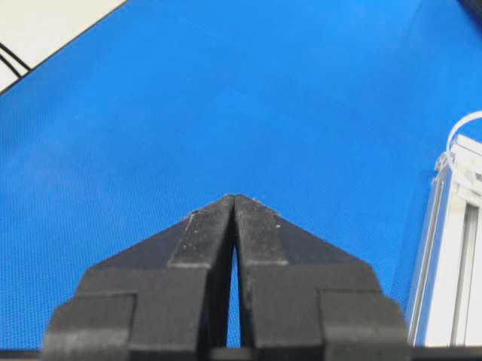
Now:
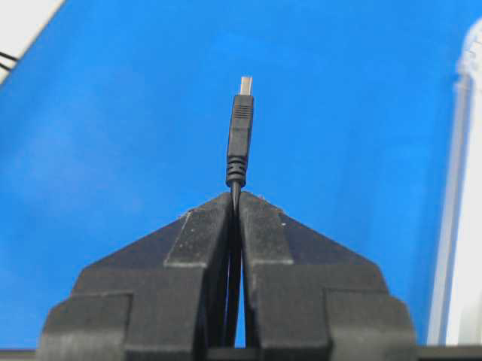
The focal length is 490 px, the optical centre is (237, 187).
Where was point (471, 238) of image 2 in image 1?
[432, 314]
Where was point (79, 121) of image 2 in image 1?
[77, 132]
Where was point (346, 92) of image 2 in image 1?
[334, 162]
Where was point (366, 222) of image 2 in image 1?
hidden
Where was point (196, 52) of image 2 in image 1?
[202, 98]
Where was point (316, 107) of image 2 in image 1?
[304, 168]
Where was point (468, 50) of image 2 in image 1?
[448, 151]
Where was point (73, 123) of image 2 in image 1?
[70, 132]
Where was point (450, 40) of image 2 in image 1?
[433, 140]
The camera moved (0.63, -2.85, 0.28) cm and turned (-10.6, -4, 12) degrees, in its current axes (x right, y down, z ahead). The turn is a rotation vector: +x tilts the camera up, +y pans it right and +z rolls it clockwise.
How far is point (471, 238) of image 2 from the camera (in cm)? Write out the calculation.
In image 1: (432, 314)
Lens distortion: small
Without the rotation = (432, 314) rotated by (10.6, 4, -12) degrees = (481, 177)
Shift in y = 177 - 238 = -61 px
Pixels from centre = 177 - 187 = -10 px
Depth = (focal length * move down - pixels from centre * move ahead) / shift = (490 * (-2.85) - (-10) * 0.28) / (-61) = (-1396.5 - (-2.8)) / (-61) = -1393.7 / (-61) = 22.8 cm
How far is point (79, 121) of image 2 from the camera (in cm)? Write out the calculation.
In image 1: (77, 132)
Lens distortion: small
Without the rotation = (77, 132) rotated by (10.6, 4, -12) degrees = (92, 72)
Shift in y = 72 - 121 = -49 px
Pixels from centre = 72 - 187 = -115 px
Depth = (focal length * move down - pixels from centre * move ahead) / shift = (490 * (-2.85) - (-115) * 0.28) / (-49) = (-1396.5 - (-32.2)) / (-49) = -1364.3 / (-49) = 27.8 cm
